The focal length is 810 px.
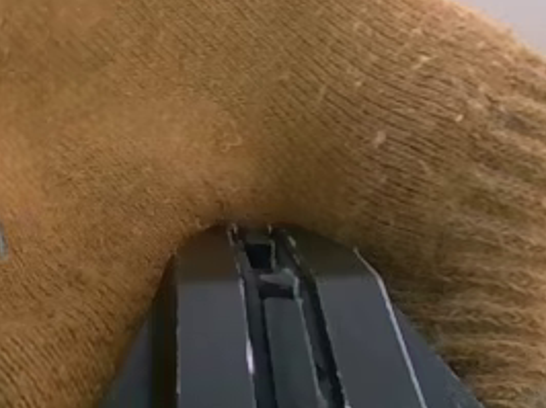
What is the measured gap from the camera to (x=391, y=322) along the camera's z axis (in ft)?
0.245

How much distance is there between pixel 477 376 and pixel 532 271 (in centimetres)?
1.3

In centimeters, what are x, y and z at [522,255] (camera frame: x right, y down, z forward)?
(2.6, 0.5, 9.0)

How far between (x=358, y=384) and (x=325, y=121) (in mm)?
36

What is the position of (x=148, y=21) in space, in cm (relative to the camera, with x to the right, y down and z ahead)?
(-1.6, -2.4, 10.4)

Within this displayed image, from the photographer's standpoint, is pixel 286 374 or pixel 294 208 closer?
pixel 286 374

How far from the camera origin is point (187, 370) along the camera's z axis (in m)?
0.066

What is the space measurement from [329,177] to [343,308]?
2.2cm

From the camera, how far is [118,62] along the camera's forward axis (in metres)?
0.102

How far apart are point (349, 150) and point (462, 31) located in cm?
1.9

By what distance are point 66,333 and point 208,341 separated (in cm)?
2.2

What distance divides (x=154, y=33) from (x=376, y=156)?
3.3 cm

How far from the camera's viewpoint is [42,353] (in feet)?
0.269

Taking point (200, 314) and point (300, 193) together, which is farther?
point (300, 193)

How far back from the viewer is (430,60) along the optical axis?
0.304ft

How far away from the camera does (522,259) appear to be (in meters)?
0.089

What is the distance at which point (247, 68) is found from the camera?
99mm

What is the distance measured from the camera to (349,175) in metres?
0.093

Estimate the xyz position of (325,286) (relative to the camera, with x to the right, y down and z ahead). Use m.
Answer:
(0.005, 0.008, 0.079)

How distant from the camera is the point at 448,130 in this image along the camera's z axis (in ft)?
0.296

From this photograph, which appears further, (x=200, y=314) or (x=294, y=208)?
(x=294, y=208)
